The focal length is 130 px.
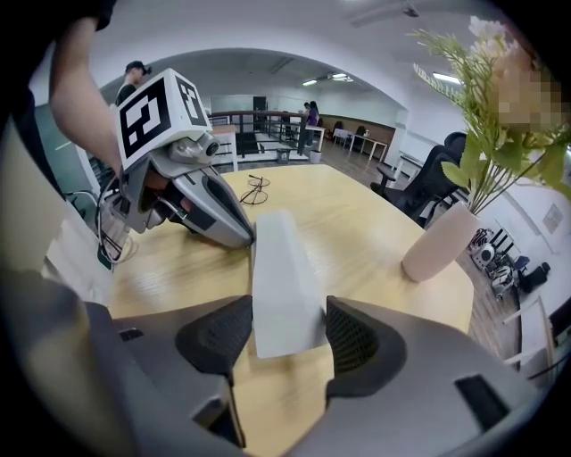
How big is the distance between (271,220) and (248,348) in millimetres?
157

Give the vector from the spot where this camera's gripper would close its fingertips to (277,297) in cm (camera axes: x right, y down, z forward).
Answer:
(-0.3, 1.0, 1.6)

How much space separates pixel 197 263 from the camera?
6.25 inches

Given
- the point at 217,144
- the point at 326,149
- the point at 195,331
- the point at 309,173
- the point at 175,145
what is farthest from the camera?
the point at 326,149

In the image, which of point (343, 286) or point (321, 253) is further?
point (321, 253)

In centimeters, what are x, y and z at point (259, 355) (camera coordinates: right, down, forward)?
(-2.5, 10.5, 9.0)

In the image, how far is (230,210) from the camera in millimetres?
162

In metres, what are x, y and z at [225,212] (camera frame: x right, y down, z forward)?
(-0.067, -0.020, 0.136)

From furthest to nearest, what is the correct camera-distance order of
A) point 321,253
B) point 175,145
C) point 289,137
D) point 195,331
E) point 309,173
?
1. point 289,137
2. point 309,173
3. point 321,253
4. point 175,145
5. point 195,331

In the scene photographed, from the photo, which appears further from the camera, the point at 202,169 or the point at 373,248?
the point at 373,248

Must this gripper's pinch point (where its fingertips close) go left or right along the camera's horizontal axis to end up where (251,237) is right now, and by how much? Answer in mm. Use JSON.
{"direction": "left", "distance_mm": 39}

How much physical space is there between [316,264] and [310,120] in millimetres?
5335

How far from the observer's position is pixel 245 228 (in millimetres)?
160

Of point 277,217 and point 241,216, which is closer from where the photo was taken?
point 241,216

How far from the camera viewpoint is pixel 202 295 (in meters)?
0.130

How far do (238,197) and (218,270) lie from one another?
175mm

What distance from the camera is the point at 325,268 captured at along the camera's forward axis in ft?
0.571

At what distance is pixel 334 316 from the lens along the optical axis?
81mm

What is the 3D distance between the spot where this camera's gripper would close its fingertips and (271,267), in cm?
4.3

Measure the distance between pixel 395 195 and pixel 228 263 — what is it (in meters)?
1.422

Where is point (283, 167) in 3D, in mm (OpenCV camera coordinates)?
(-18, -222, 445)

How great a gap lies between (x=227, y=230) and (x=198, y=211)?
3.5cm

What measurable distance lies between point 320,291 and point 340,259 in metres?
0.060

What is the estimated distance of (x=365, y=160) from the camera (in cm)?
416.7

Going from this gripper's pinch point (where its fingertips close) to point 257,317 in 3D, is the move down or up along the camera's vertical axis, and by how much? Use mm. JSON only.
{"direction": "down", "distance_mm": 25}

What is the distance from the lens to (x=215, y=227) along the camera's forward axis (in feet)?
0.416

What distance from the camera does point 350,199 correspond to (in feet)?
1.052
